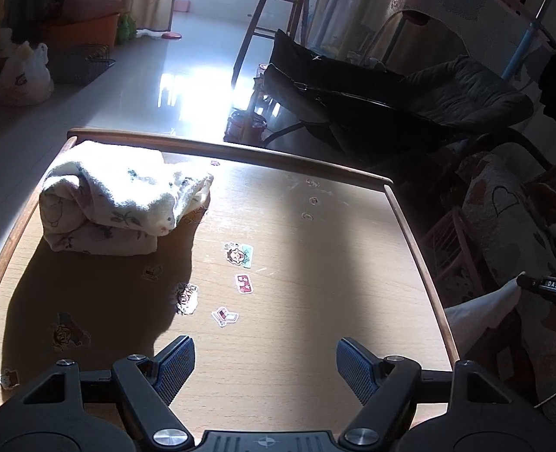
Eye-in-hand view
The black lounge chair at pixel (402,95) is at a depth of 1035 mm.
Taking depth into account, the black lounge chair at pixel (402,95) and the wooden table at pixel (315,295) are 991 mm apart.
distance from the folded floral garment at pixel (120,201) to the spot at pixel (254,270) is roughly 141 mm
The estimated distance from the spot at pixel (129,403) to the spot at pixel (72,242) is 239 mm.
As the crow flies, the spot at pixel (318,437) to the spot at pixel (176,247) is 271 mm.
